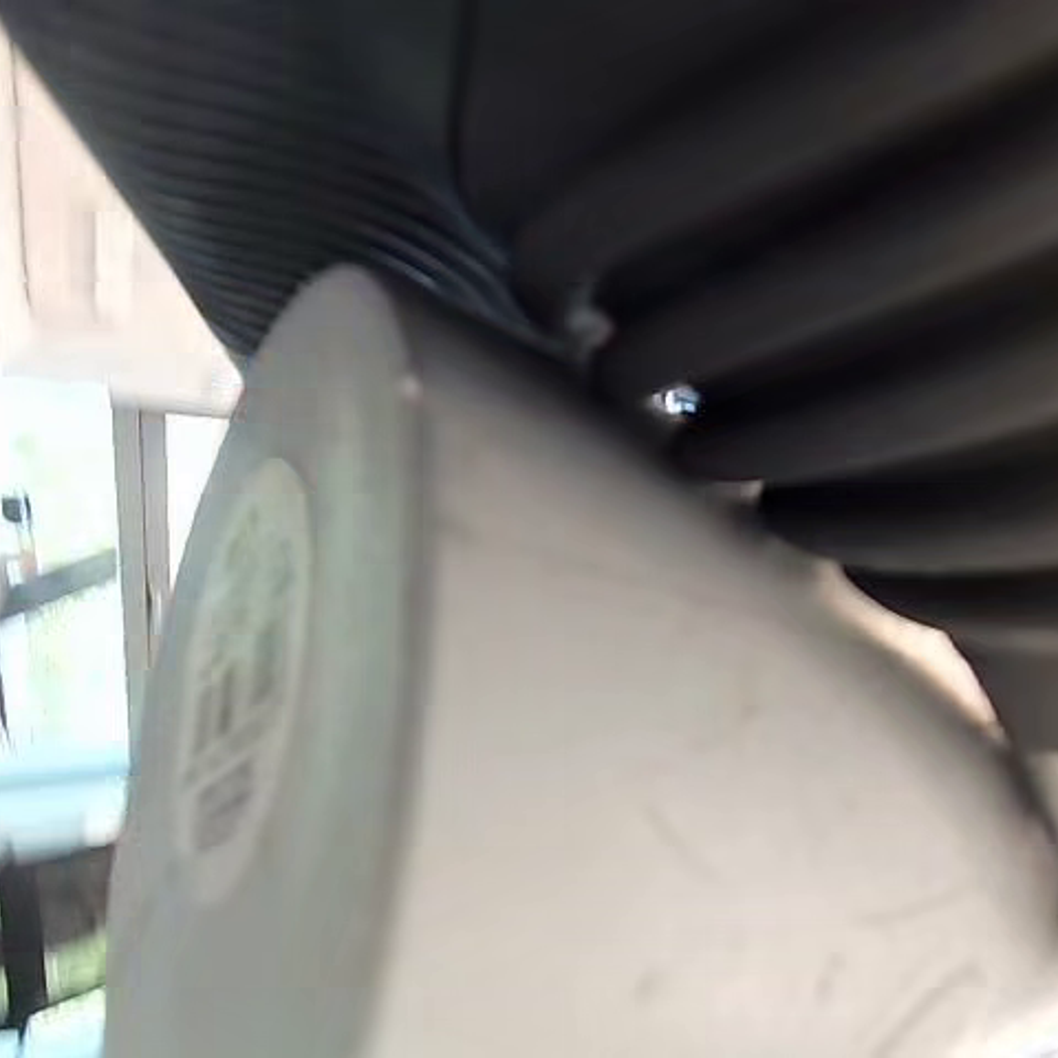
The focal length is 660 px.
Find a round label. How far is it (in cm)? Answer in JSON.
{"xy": [243, 660], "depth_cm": 6.8}
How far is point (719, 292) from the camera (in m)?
0.06
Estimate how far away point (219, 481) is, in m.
0.08
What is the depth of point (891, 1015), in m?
0.06
